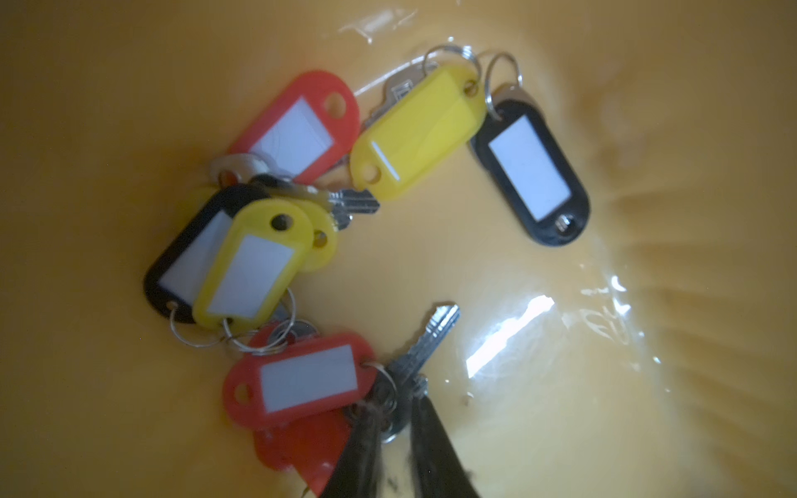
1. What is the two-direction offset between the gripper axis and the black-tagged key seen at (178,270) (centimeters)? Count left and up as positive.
+6.5, +4.6
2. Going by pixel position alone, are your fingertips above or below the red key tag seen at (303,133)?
Below
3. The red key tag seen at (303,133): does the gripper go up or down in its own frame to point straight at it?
up
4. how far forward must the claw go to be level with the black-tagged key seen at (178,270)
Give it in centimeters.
0.9
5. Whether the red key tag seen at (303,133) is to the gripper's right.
No
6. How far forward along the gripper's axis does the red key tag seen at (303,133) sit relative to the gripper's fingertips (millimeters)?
24
